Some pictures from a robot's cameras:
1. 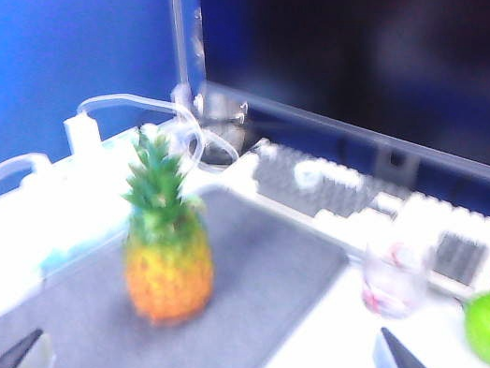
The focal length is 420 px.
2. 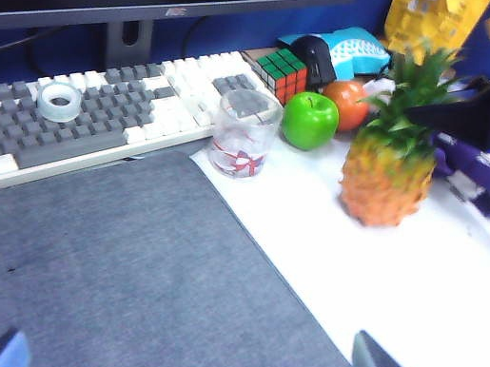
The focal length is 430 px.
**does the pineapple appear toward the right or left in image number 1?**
Left.

